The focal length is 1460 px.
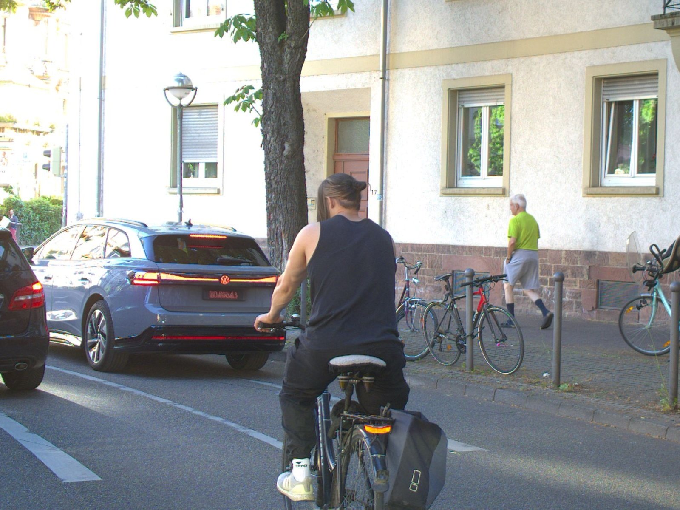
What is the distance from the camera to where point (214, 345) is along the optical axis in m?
14.0

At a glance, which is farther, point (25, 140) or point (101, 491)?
point (25, 140)

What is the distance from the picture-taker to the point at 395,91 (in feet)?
77.5

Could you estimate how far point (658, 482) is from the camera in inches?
356

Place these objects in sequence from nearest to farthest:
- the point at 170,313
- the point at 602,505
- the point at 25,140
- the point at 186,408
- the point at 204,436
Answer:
the point at 602,505 < the point at 204,436 < the point at 186,408 < the point at 170,313 < the point at 25,140

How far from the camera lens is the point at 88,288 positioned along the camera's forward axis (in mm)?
14987

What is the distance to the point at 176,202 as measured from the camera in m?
27.6

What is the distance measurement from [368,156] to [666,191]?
285 inches

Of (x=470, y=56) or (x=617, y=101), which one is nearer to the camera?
(x=617, y=101)

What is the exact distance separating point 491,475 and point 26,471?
2851 mm

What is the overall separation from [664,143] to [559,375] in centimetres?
688

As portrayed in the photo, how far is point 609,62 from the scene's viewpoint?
2021cm

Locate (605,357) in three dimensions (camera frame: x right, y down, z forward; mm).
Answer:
(2883, 1102, 15759)

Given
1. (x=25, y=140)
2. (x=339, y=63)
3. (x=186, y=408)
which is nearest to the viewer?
(x=186, y=408)

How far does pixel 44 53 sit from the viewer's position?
79070mm

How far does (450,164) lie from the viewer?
2283 cm

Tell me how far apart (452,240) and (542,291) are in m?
3.74

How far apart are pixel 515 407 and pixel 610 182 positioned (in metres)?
8.10

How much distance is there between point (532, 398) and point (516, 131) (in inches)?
371

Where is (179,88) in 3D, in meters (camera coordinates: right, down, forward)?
(-3.04, -3.13, 27.56)

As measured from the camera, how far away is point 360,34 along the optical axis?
2440 centimetres

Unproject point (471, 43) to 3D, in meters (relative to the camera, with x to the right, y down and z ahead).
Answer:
(2.04, -3.25, 22.49)
